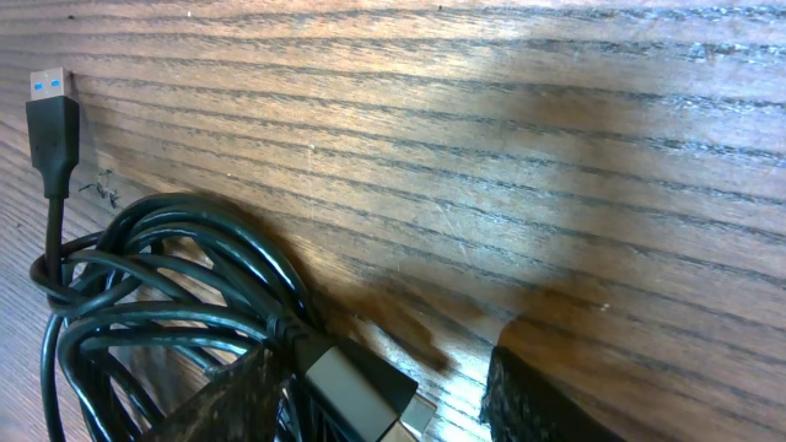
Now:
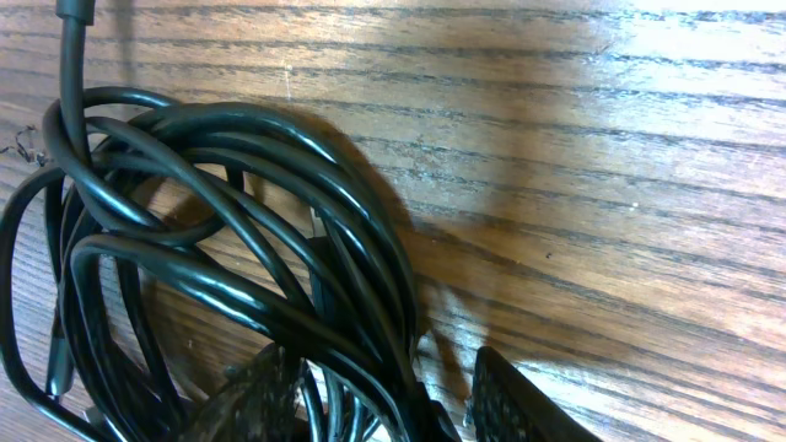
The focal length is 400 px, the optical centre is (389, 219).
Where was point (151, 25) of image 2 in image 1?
[210, 101]
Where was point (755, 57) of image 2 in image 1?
[719, 183]
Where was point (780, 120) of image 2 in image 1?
[746, 244]
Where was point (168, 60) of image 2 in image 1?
[219, 130]
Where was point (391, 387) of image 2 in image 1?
moved
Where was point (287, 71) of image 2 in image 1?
[310, 150]
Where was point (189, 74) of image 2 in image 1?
[234, 143]
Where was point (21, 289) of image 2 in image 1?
hidden
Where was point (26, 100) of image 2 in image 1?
[110, 149]
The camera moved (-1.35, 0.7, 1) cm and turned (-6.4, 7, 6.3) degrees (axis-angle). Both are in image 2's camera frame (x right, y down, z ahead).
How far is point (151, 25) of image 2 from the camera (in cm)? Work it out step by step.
Same point in image 1: (210, 101)
Lens distortion: small
Without the rotation = (210, 101) rotated by (6.4, -7, -6.3) degrees = (123, 66)
Shift in y = 66 - 25 = 41 px
Pixels from centre = 66 - 219 = -153 px
Depth = (focal length · move down - pixels from centre · move ahead) / shift = (400 · 0.7 - (-153) · 1) / 41 = (280 - (-153)) / 41 = 433 / 41 = 10.6 cm
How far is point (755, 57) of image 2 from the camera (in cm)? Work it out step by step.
Same point in image 1: (719, 183)
Lens distortion: small
Without the rotation = (719, 183) rotated by (6.4, -7, -6.3) degrees = (642, 111)
Shift in x = 642 - 755 = -113 px
Pixels from centre = 642 - 389 = 253 px
Depth = (focal length · move right - pixels from centre · move ahead) / shift = (400 · (-1.35) - 253 · 1) / (-113) = (-540 - 253) / (-113) = -793 / (-113) = 7.0 cm
